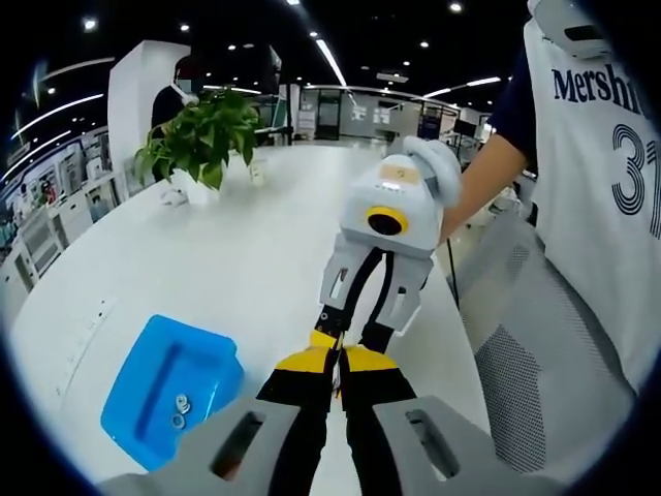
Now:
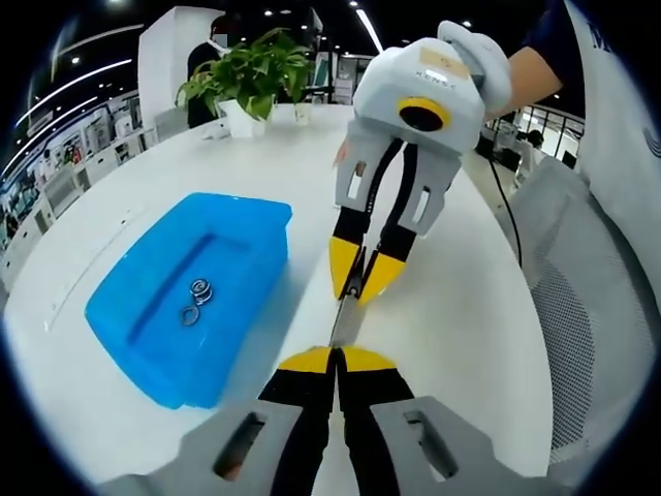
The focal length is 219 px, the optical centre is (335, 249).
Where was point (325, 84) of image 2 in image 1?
[285, 124]
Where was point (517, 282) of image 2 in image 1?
[463, 359]
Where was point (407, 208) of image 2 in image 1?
moved
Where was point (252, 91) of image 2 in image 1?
[202, 159]
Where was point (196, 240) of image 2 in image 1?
[167, 351]
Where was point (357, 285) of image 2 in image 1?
hidden
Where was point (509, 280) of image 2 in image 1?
[453, 360]
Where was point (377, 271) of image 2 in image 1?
hidden
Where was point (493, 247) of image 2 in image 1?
[439, 325]
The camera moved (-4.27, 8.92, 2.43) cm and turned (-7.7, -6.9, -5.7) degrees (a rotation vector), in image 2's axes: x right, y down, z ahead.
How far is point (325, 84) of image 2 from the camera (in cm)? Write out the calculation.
In image 1: (285, 124)
Lens distortion: too large to triangulate
Estimated depth ≈ 141.4 cm
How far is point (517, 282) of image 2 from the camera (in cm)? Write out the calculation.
In image 1: (463, 359)
Lens distortion: too large to triangulate
Estimated depth ≈ 19.3 cm
